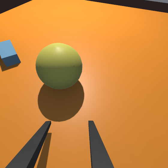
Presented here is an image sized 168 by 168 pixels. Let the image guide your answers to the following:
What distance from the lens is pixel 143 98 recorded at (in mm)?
180

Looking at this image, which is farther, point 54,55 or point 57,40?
point 57,40

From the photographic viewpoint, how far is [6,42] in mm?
234

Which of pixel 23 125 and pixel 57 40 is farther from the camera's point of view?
pixel 57 40

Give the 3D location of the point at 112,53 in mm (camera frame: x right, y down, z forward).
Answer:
(62, -68, 254)

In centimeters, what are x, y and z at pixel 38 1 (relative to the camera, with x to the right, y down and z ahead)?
(-18.1, -33.2, 46.3)

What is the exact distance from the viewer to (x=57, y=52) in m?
0.14

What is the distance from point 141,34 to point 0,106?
0.35m

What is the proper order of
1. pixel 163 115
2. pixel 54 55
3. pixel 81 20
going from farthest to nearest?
pixel 81 20, pixel 163 115, pixel 54 55

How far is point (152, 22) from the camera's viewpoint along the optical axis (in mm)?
366

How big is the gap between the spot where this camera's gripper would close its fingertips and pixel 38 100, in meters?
0.06

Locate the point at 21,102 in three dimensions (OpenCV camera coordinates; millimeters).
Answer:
(-92, 27, 169)

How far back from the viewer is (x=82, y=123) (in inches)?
5.98

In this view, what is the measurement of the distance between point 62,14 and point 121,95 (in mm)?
343

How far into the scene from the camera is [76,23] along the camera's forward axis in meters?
0.34

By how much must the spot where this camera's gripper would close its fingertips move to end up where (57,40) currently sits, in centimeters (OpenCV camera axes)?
(-4.7, -15.2, 14.0)

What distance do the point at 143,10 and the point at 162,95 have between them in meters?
0.39

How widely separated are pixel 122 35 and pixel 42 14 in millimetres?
267

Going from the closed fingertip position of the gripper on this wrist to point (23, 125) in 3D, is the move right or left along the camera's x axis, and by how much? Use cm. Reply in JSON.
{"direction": "left", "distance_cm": 6.0}

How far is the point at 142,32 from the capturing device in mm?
319

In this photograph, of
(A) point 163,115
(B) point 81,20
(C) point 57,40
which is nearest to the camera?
(A) point 163,115

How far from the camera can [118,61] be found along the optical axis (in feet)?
0.77

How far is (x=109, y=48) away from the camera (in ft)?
0.86

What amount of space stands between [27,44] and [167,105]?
29.8 cm

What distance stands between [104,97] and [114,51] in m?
0.13
